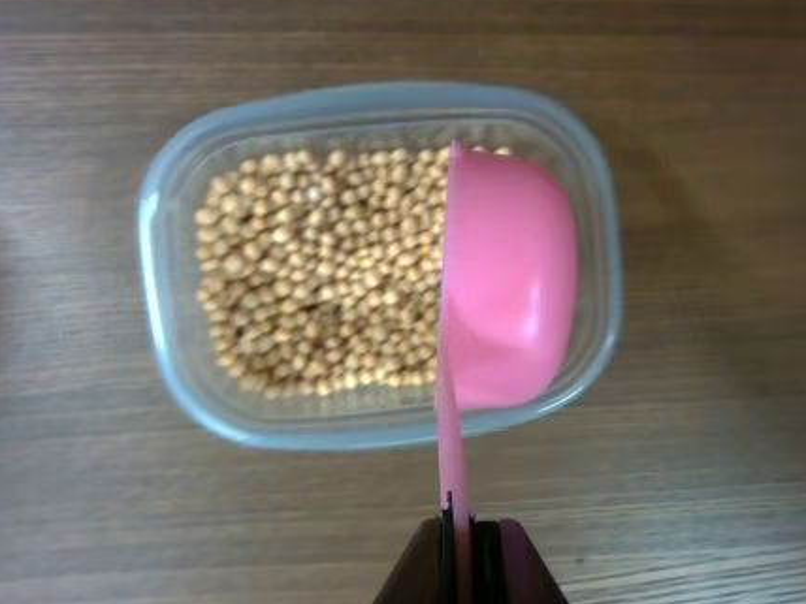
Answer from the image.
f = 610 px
[request] Robot, how far forward along the gripper's axis is the bowl at x=417, y=115 from your fingertips? Roughly is fine.
[reply] 148 mm from the fingertips.
[request] Is the bowl at x=417, y=115 sitting left or right of the fingertips?
[reply] My answer: left.
[request] Homework: in the wrist camera image, how far above or below the gripper axis is the bowl at x=417, y=115? Roughly is fine.
[reply] Jog 50 mm up.
